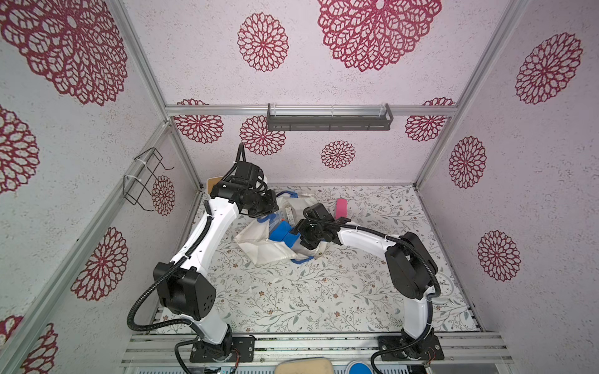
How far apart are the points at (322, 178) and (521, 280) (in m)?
0.872
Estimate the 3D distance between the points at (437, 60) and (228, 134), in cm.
86.7
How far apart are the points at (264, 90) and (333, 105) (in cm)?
28.4
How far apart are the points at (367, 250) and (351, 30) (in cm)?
70.4
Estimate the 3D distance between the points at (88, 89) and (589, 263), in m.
1.324
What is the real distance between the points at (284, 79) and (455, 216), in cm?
90.5
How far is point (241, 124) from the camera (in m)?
1.014
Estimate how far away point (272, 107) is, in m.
0.929
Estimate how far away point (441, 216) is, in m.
1.105
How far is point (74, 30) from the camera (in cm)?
57.9
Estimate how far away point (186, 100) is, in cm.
92.9
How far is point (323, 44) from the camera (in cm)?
78.4
